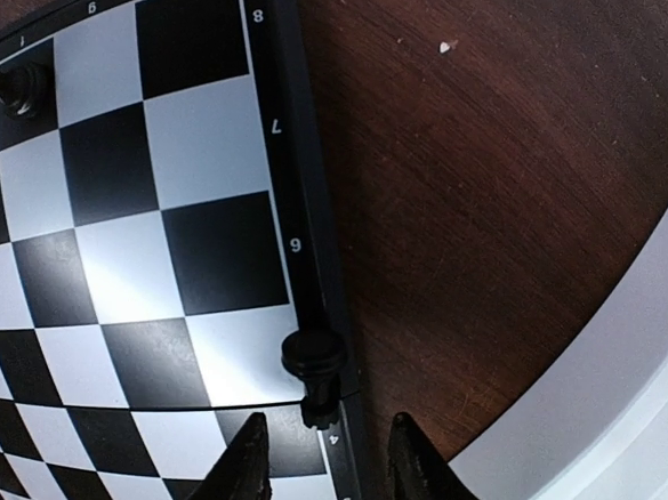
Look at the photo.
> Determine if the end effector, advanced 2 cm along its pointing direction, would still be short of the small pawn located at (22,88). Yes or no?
Yes.
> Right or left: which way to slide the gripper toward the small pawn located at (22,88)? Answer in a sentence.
In the photo, the small pawn located at (22,88) is found to the left of the gripper.
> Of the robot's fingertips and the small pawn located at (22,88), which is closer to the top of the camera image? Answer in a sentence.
The small pawn located at (22,88) is closer to the top edge than the robot's fingertips.
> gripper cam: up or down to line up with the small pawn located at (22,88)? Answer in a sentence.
To point right at the small pawn located at (22,88), the image-frame shift for the gripper is up.
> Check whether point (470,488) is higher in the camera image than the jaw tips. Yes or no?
No.
